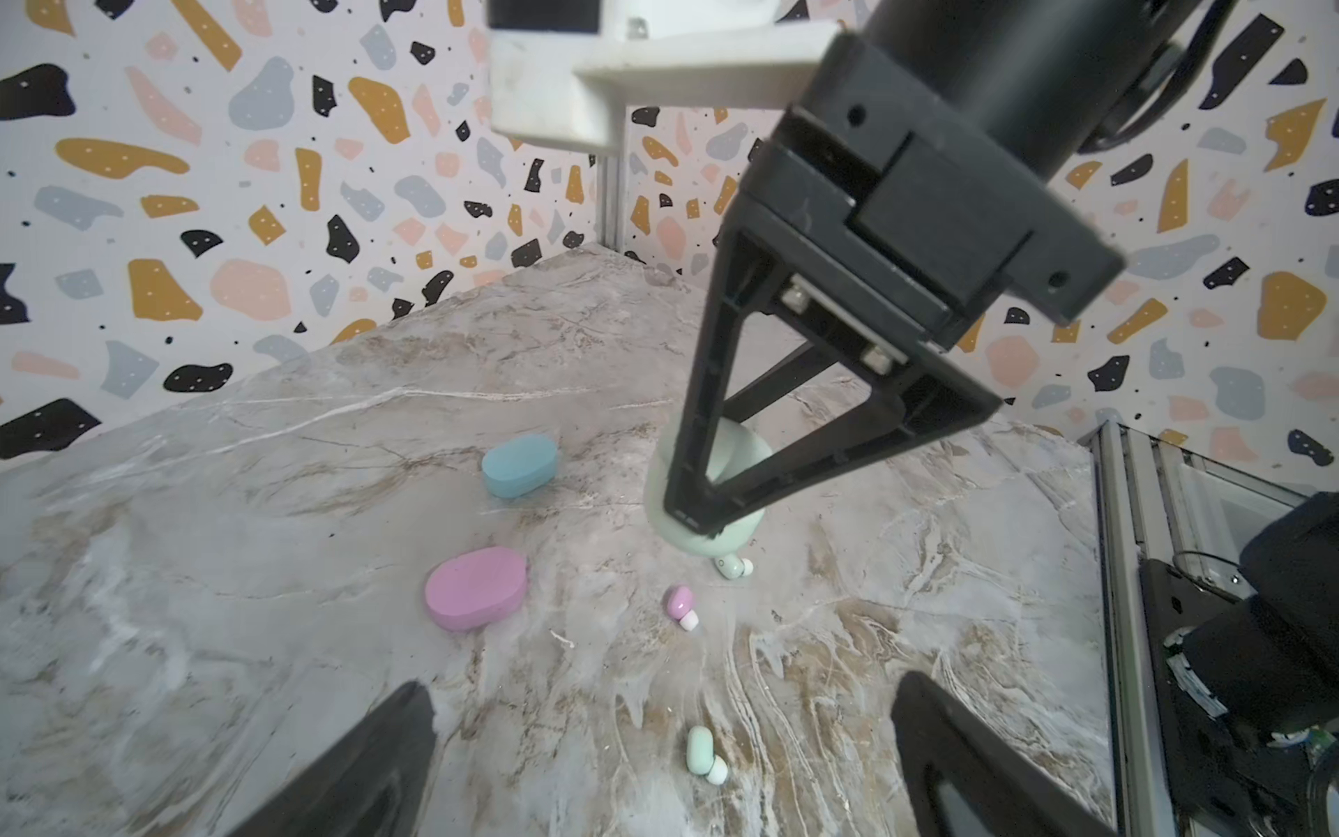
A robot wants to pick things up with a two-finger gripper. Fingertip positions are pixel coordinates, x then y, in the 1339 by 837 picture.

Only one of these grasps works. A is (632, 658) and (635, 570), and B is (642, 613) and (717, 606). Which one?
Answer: B

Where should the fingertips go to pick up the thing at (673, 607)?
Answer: [[653, 619], [706, 606]]

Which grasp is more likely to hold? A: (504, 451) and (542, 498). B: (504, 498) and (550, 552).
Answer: A

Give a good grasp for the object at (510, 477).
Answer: [[470, 495], [574, 460]]

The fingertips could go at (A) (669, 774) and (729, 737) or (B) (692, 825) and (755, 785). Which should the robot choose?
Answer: A

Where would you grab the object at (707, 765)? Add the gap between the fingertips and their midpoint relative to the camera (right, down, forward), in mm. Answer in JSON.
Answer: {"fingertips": [[687, 806], [716, 712]], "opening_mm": 47, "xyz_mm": [23, 162, 258]}

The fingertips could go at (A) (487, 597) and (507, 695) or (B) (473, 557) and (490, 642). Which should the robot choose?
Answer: B

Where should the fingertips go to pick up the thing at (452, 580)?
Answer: [[409, 638], [543, 564]]

